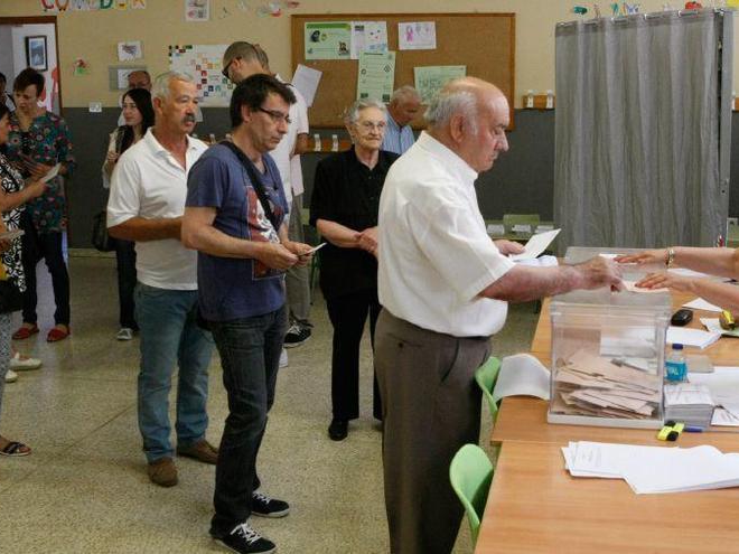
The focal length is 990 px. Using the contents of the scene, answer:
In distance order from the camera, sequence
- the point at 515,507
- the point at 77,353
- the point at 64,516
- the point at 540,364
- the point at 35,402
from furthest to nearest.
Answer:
the point at 77,353 > the point at 35,402 > the point at 64,516 > the point at 540,364 > the point at 515,507

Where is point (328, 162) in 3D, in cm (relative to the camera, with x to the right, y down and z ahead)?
(-18, -51, 446)

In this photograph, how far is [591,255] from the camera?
13.5ft

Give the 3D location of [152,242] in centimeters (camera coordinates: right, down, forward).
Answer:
(-84, -13, 384)

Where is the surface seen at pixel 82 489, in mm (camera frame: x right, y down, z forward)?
(-1169, 866, 4048)

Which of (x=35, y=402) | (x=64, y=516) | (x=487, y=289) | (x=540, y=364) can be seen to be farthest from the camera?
(x=35, y=402)

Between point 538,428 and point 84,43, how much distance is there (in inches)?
296

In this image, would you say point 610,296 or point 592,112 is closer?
point 610,296

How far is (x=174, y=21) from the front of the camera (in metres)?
8.75

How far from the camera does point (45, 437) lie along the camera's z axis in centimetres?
467

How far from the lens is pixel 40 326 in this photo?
6.91 metres

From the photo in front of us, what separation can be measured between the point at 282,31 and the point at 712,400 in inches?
256

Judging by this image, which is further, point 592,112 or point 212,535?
point 592,112

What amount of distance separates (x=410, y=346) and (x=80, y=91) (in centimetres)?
716

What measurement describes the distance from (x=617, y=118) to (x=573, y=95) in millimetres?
266

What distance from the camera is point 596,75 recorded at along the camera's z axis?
5335mm

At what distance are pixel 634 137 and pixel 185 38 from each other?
481 cm

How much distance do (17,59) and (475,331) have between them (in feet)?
37.4

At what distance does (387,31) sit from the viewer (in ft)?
27.0

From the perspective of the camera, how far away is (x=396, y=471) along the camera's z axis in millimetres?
2853

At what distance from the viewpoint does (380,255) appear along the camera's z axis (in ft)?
9.11

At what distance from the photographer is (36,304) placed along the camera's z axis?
697 centimetres

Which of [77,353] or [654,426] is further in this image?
[77,353]
